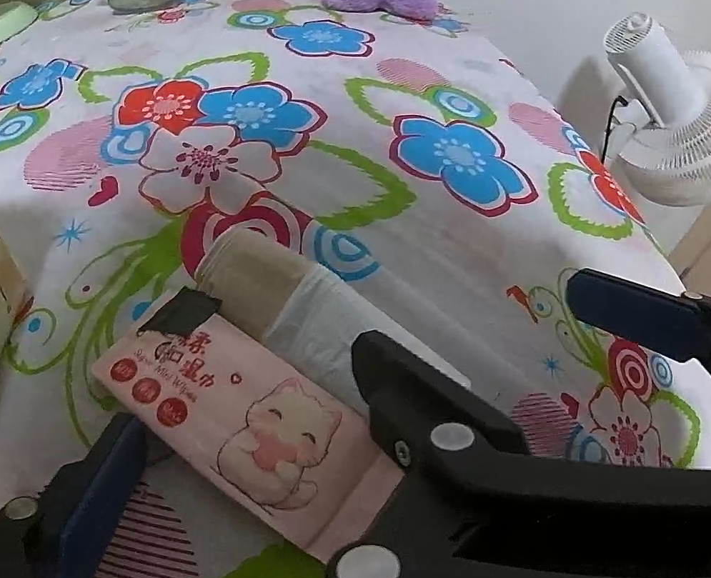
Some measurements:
distance from camera to the surface at 16,348 - 11.6 cm
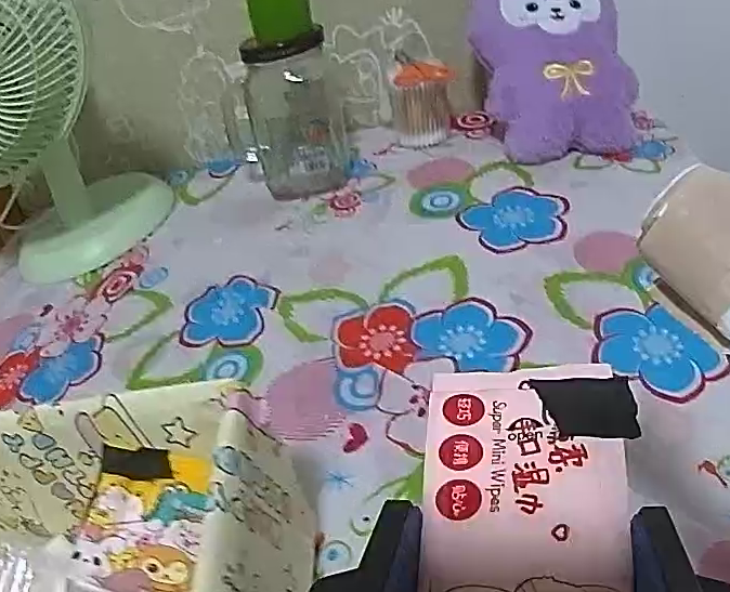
distance from camera to the surface at 168,464 - 25.2 cm
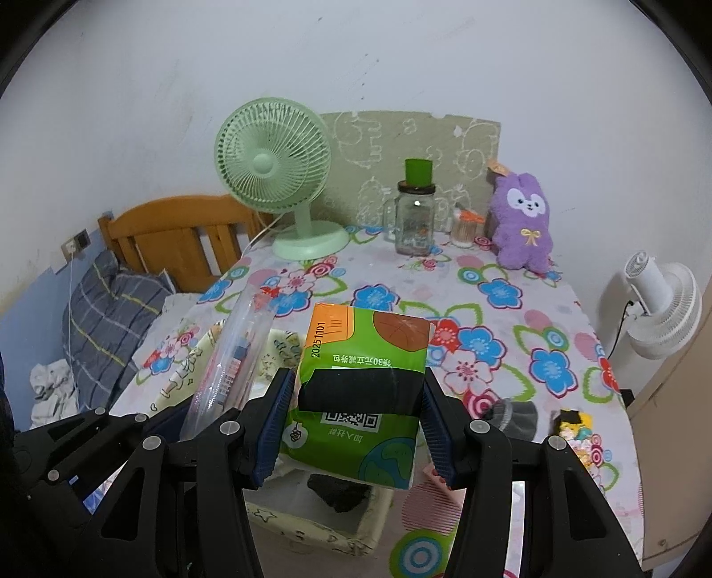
distance from camera to the surface at 551,427 - 22.6 cm
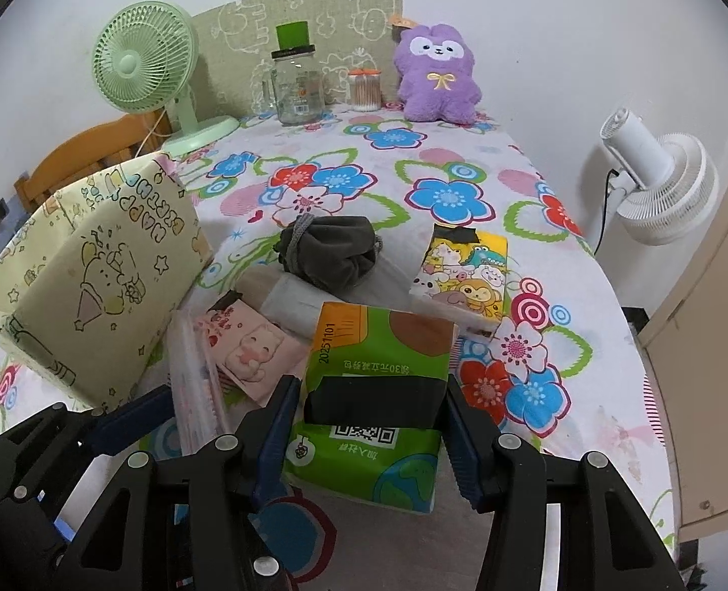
distance from camera to the surface at 274,134 - 44.3 cm
